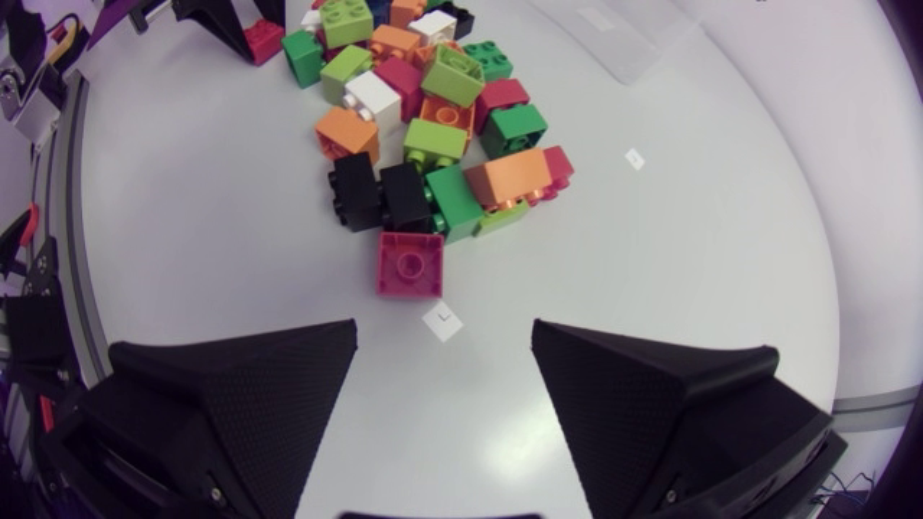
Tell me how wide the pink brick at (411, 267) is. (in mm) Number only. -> 32
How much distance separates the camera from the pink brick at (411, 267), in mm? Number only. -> 168
